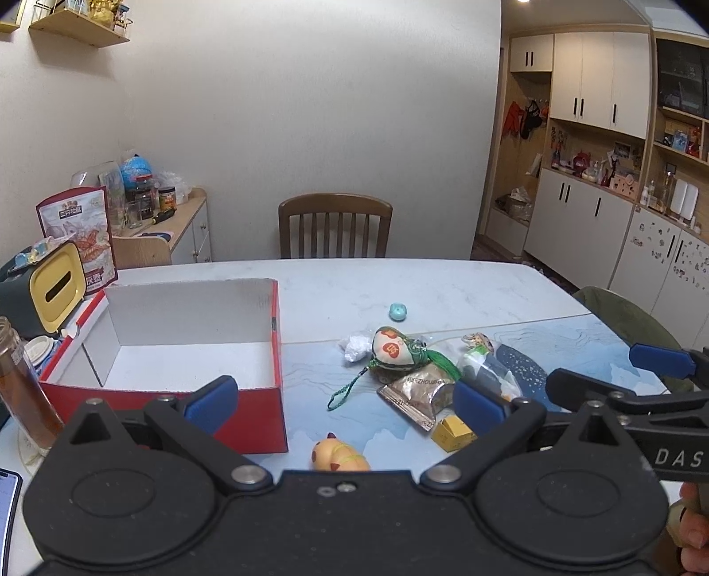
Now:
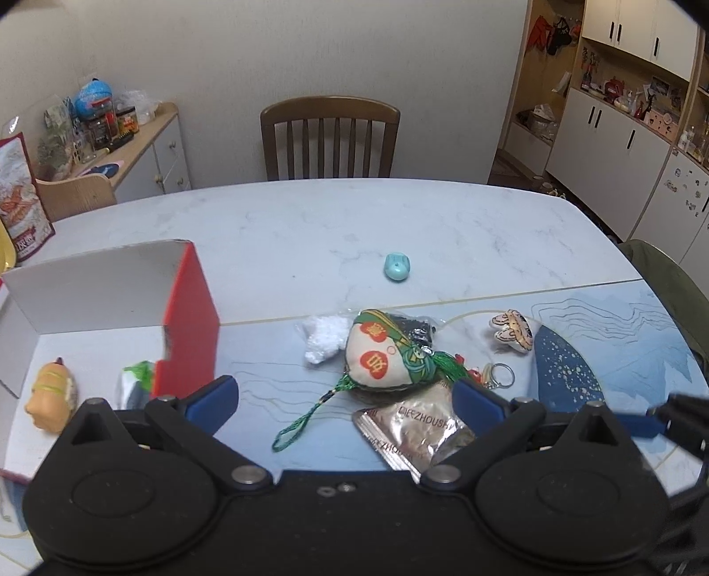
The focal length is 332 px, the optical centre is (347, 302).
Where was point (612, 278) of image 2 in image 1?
[562, 314]
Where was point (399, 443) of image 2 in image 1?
[409, 399]
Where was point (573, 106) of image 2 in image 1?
[545, 185]
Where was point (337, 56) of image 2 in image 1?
[341, 158]
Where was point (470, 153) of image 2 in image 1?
[452, 239]
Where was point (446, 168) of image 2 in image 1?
[432, 254]
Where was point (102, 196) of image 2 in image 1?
[160, 256]
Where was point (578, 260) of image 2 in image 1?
[533, 304]
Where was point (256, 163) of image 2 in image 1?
[271, 251]
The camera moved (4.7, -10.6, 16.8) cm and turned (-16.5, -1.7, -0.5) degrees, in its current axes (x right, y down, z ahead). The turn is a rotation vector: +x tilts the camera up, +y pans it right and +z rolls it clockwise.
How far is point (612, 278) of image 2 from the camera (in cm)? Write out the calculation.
In image 1: (562, 314)
Lens distortion: too large to triangulate
Depth ≈ 43.8 cm
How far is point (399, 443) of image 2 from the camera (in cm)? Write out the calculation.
In image 1: (409, 399)
Lens distortion: too large to triangulate
Depth ≈ 23.6 cm
